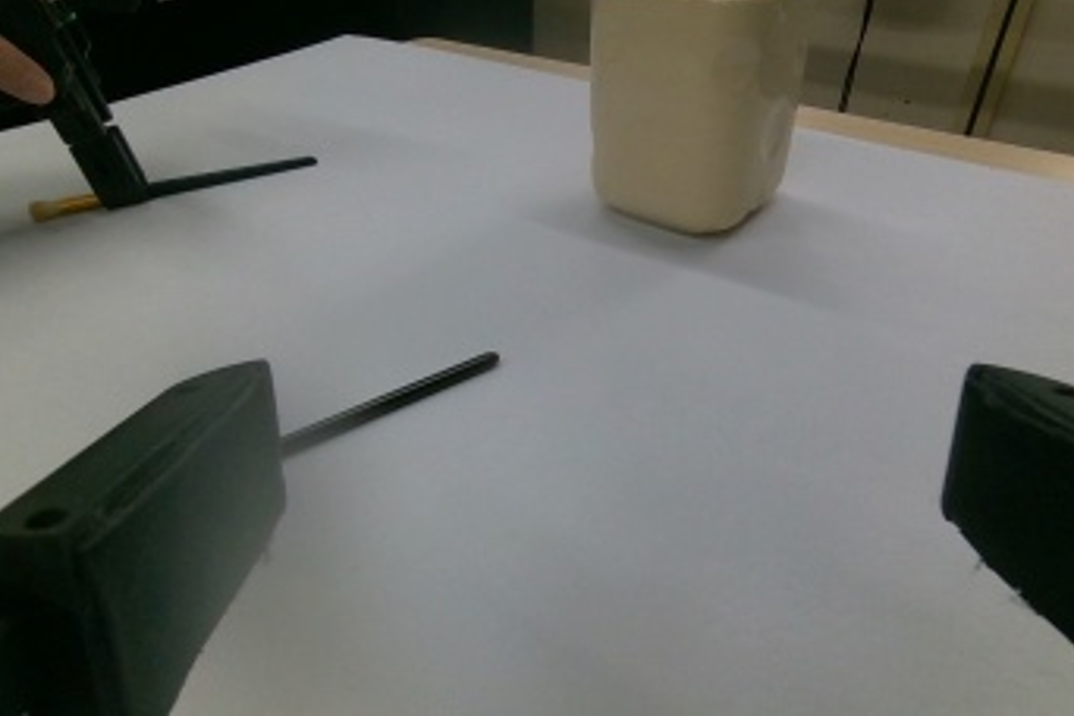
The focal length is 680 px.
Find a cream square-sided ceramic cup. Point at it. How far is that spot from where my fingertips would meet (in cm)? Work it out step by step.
Where the fingertips would meet: pixel (602, 376), depth: about 11.2 cm
Cream square-sided ceramic cup: pixel (698, 23), depth: about 27.2 cm
Ahead = object depth - fingertip depth = 27.2 - 11.2 = 16.0 cm
Right of the fingertips: about 5.2 cm
Down from the fingertips: about -13.2 cm
Straight-line distance = sqrt(ahead^2 + right^2 + down^2) = sqrt(16.0^2 + 5.2^2 + (-13.2)^2) = 21.4 cm
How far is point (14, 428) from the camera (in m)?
0.24
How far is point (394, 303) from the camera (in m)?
0.30
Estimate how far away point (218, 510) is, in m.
0.07
